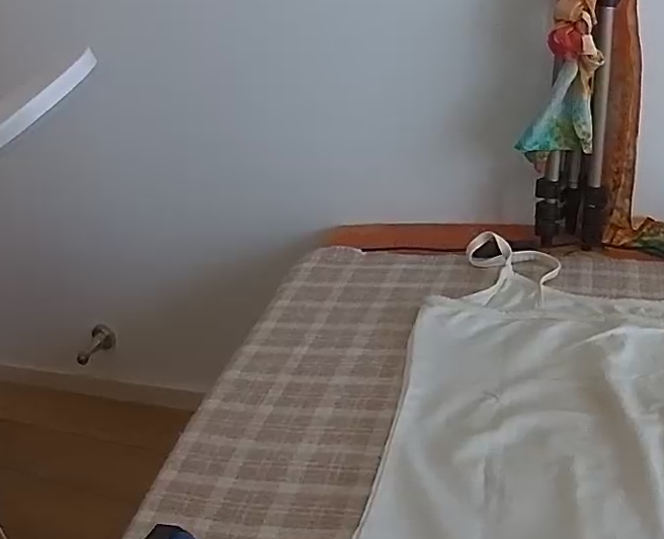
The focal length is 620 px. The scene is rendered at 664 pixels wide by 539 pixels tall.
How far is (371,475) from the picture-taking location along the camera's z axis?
1.333ft

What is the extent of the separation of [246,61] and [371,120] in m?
0.175

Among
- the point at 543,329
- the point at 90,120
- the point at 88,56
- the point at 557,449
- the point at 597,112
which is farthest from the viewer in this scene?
the point at 90,120

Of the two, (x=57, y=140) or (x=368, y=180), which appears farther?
(x=57, y=140)

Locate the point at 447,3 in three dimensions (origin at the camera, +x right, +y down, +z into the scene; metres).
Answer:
(0.114, -0.293, 0.627)

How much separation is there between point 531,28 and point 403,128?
7.48 inches

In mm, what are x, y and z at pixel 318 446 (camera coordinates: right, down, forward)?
(-12, 128, 441)

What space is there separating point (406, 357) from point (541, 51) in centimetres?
36.6

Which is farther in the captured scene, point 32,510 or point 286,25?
point 32,510

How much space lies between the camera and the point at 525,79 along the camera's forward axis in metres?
0.639

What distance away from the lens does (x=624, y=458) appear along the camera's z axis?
36.6cm

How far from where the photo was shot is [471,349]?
0.503m

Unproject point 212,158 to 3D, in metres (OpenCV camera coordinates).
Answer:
(-0.163, -0.149, 0.815)

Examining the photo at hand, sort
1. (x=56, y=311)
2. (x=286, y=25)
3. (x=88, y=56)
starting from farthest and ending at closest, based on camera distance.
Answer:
(x=56, y=311), (x=286, y=25), (x=88, y=56)

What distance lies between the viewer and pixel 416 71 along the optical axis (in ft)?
2.221

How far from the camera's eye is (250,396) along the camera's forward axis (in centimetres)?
50.7

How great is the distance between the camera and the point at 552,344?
49.0 centimetres

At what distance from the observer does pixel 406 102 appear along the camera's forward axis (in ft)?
2.291

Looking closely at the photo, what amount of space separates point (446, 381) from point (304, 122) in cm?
40.7

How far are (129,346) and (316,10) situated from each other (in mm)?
653

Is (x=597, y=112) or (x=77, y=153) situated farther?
(x=77, y=153)

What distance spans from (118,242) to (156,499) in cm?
59.3

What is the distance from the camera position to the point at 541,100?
0.646 m
